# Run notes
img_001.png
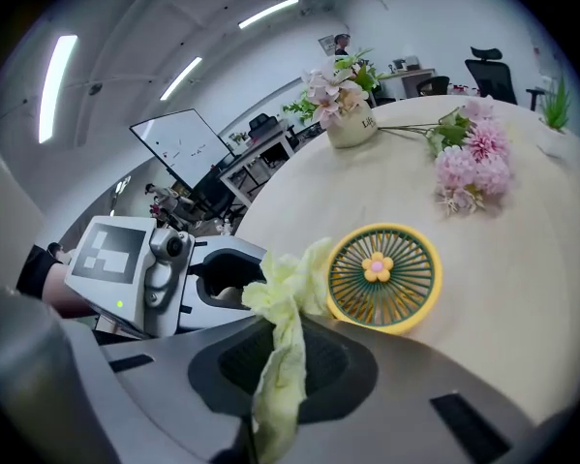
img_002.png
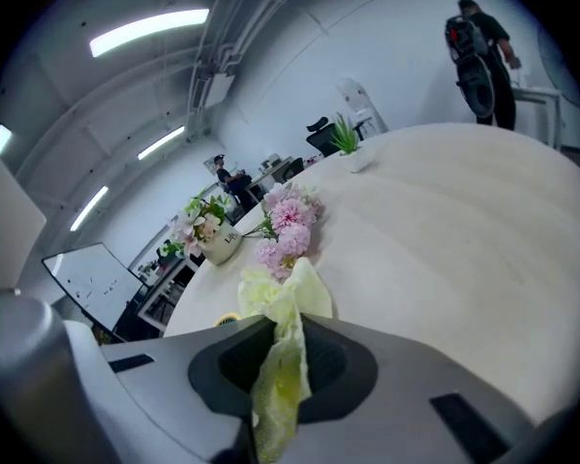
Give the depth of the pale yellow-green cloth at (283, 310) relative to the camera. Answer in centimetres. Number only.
9.0
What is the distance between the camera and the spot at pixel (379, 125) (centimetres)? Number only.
166.1
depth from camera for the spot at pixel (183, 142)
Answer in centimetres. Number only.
368.2
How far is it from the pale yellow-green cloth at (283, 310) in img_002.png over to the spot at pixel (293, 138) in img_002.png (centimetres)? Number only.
343.1
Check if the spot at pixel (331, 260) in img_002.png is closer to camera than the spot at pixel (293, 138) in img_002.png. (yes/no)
yes
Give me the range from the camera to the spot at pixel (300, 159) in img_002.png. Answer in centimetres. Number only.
268.1
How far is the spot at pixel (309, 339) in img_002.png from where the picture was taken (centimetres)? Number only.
7.7
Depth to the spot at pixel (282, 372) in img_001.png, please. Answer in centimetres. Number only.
8.7
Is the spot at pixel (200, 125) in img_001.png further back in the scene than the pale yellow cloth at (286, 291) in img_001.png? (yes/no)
yes
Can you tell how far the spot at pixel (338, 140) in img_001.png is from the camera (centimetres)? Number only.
31.1
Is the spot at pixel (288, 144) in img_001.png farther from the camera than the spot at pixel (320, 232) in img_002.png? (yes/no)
yes
